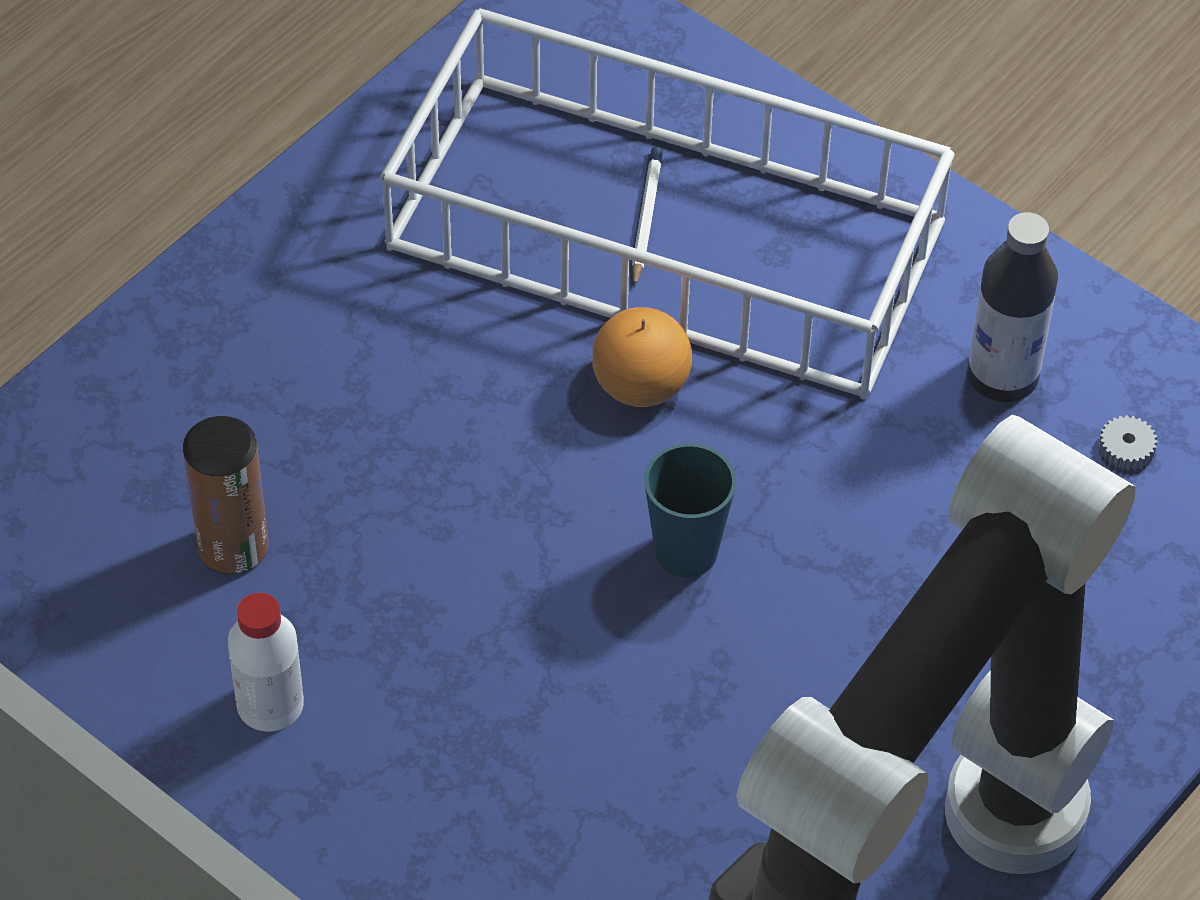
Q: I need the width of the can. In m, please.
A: The can is roughly 0.05 metres across.
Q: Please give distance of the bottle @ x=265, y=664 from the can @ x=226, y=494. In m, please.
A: The can @ x=226, y=494 lies at a distance from the bottle @ x=265, y=664 of about 0.14 metres.
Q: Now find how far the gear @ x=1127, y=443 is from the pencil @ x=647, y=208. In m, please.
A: The segment joining the pencil @ x=647, y=208 and the gear @ x=1127, y=443 has a length of 0.43 metres.
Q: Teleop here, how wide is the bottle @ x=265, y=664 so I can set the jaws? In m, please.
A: The width of the bottle @ x=265, y=664 is 0.05 metres.
